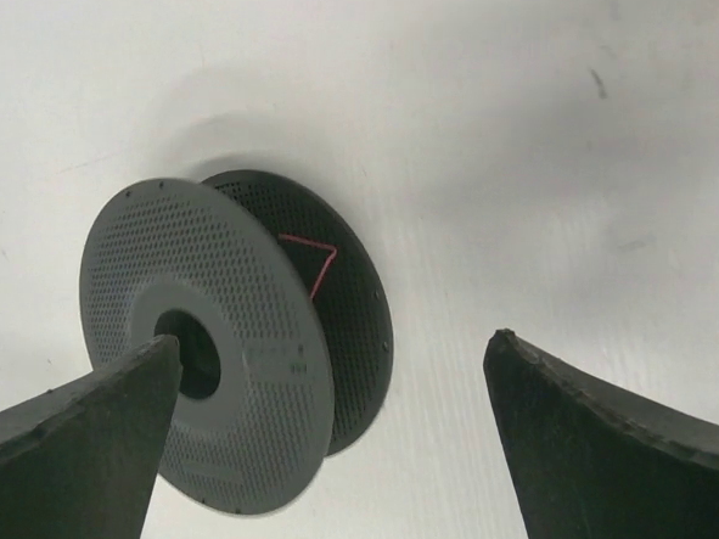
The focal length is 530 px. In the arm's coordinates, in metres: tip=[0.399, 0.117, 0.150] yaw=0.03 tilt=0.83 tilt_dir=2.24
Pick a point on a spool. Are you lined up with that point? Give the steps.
Spool: at (234, 299)
Where the gripper would land if it went straight down: (482, 259)
Offset right in the image ~ -0.106 m
Offset up in the image ~ -0.022 m
Image right, in the arm's axes = (cos(yaw), sin(yaw)) = (cos(0.03), sin(0.03)) = (1.000, 0.030)
Image up, in the arm's axes = (-sin(yaw), cos(yaw)) = (-0.030, 1.000)
Move = offset right * image right + offset up * image up = -0.106 * (1.000, 0.030) + (-0.022) * (-0.030, 1.000) = (-0.105, -0.025) m
Target = tip + move = (0.399, 0.117) + (-0.105, -0.025) = (0.294, 0.092) m
Length of the move = sqrt((-0.105)**2 + (-0.025)**2) = 0.108 m
Lined up (within 0.02 m)? 0.108 >= 0.02, so no
